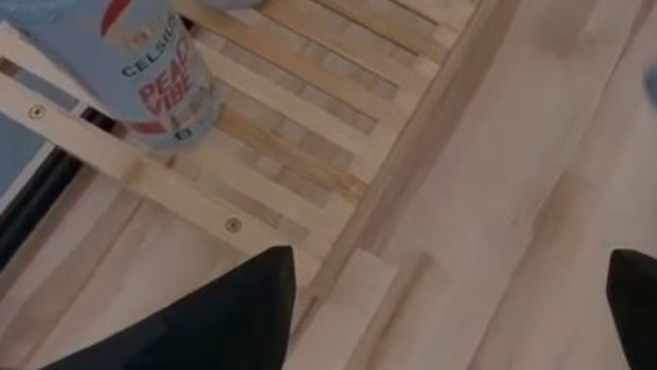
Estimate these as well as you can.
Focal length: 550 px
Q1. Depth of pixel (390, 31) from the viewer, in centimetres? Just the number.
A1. 36.0

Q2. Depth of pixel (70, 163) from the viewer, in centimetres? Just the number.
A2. 51.7

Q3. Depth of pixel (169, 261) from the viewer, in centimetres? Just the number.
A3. 50.0

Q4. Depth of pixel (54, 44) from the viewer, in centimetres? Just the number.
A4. 22.4

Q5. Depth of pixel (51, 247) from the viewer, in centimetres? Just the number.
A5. 51.0

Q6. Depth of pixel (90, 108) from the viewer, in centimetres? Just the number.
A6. 39.8

